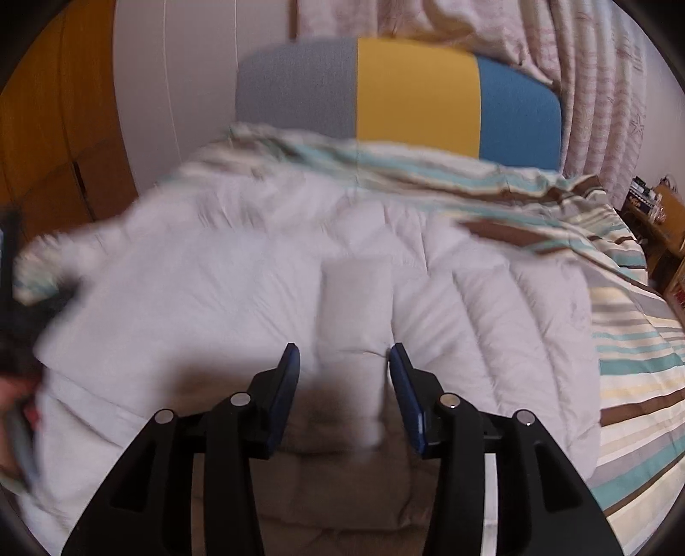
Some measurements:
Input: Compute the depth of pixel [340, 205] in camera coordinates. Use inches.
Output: 10
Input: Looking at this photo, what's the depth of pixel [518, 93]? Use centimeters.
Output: 55
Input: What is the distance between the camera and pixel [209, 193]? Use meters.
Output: 0.24
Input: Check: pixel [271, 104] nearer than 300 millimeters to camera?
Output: no
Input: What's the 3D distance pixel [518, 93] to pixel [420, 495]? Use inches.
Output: 40
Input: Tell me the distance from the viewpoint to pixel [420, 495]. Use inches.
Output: 3
